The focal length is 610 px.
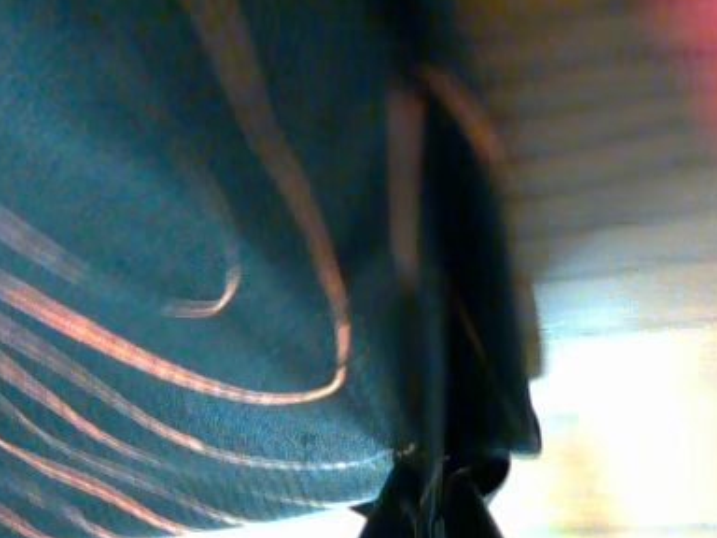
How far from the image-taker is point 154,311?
91 mm

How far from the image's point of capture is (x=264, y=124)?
6.8 cm

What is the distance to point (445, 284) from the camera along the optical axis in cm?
7.9

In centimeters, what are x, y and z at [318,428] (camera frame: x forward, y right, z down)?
(10.5, -0.7, 2.8)

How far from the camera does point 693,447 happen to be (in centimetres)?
9.6

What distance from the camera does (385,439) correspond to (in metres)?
0.104

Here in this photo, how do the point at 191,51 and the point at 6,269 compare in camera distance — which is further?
the point at 6,269

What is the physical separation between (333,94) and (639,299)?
0.152 ft

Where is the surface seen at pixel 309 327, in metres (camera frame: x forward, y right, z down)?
(0.089, -0.007, 0.009)

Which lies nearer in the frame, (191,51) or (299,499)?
(191,51)

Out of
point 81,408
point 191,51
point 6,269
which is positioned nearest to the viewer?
point 191,51

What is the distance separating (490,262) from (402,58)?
0.091ft

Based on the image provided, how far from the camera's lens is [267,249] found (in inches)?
3.15

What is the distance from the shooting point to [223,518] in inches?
5.19

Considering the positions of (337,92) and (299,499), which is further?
(299,499)

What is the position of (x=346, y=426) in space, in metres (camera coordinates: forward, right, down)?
(0.103, -0.002, 0.027)

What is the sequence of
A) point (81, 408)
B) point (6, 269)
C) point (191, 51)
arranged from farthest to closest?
1. point (81, 408)
2. point (6, 269)
3. point (191, 51)

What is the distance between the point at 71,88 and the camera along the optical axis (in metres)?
0.069

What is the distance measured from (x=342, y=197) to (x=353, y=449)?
54 mm

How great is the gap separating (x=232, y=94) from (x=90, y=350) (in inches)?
2.10

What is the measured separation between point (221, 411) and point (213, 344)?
18 mm

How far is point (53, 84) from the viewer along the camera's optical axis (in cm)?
6.9
